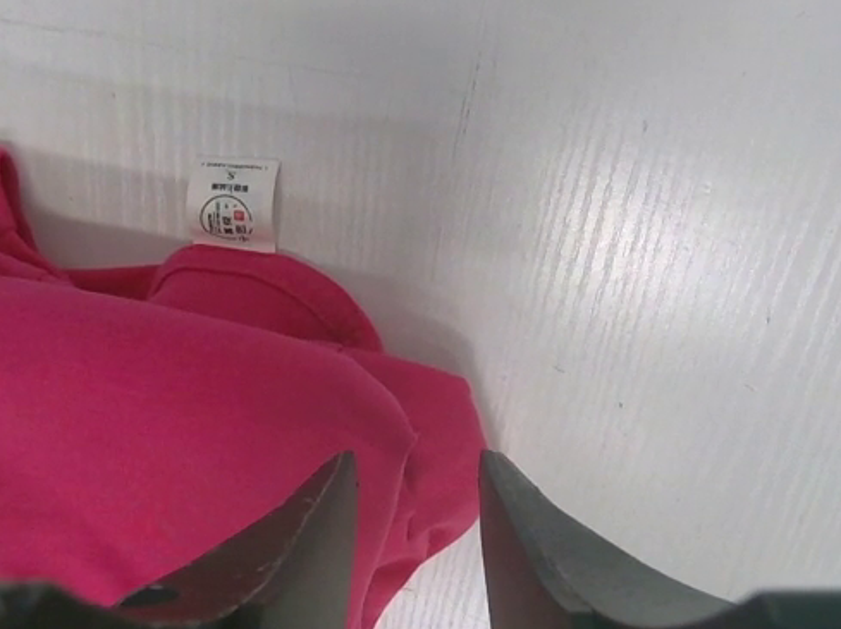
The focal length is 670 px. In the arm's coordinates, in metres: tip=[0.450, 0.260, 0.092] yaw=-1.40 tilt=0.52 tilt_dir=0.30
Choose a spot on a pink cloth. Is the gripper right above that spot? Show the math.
Pink cloth: pixel (81, 428)
Spot straight below the gripper: (429, 388)
Gap right in the picture ≈ -0.086 m
Gap up in the picture ≈ 0.000 m
Picture right, in the arm's axes = (cos(yaw), sin(yaw)) = (cos(-1.40), sin(-1.40)) = (0.170, -0.985)
Picture up, in the arm's axes = (-sin(yaw), cos(yaw)) = (0.985, 0.170)
Move = gap right × picture right + gap up × picture up = -0.086 × (0.170, -0.985) + 0.000 × (0.985, 0.170) = (-0.015, 0.085) m
Target = tip + move = (0.450, 0.260) + (-0.015, 0.085) = (0.435, 0.345) m
Distance to move = √((-0.015)² + 0.085²) = 0.086 m
Lined up (within 0.02 m)? 0.086 ≥ 0.02, so no
